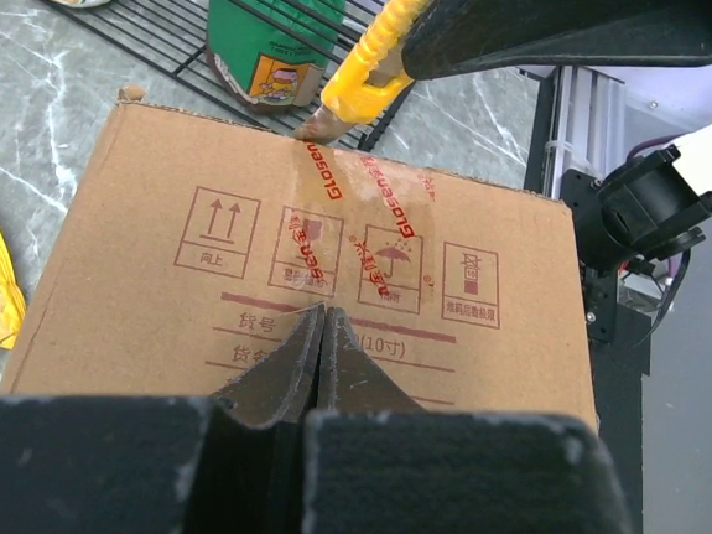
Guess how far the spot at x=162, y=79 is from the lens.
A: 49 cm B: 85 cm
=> A
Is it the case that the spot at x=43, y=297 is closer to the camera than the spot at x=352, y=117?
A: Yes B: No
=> A
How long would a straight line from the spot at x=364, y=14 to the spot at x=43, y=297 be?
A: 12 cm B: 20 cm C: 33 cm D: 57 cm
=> D
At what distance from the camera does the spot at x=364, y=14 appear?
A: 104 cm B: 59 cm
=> B
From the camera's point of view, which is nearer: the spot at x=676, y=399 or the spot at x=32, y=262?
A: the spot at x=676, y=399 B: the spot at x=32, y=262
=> B
